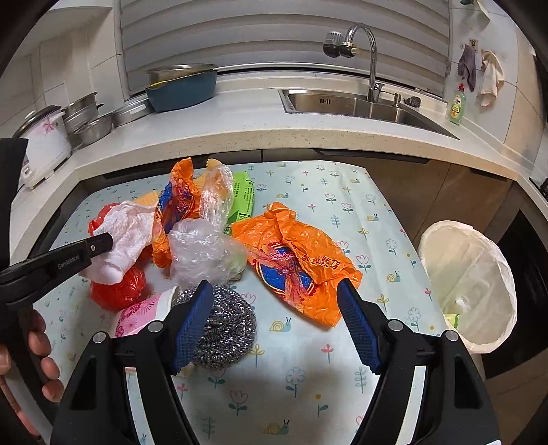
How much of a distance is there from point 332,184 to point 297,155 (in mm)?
107

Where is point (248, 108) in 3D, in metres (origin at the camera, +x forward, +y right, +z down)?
(0.478, -0.069, -0.311)

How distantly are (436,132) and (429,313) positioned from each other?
54.8cm

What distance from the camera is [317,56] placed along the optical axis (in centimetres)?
68.1

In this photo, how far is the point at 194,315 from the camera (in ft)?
0.29

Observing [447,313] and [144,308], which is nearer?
[144,308]

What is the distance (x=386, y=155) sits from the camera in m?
0.39

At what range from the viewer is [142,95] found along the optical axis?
0.71 meters

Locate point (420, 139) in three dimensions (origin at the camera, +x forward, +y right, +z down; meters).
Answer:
(0.368, 0.331, -0.208)

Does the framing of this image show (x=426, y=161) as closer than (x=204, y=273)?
No

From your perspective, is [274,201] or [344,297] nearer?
[344,297]

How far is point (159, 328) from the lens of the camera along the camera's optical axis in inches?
2.82

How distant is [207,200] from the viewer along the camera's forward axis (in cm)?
22.9

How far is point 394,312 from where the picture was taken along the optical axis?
0.590ft

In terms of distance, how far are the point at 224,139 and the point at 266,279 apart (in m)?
0.28

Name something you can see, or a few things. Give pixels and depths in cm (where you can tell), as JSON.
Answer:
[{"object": "lined trash bin", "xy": [469, 274]}, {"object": "stone counter", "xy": [239, 134], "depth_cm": 35.8}, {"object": "sink", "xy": [356, 106], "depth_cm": 72.6}, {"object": "flowered table mat", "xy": [342, 212], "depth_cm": 28.8}, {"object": "towel", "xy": [126, 233], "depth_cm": 18.9}, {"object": "green packet", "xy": [244, 198], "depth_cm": 28.5}]

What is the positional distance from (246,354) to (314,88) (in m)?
0.94

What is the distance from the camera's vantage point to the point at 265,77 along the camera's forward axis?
714mm
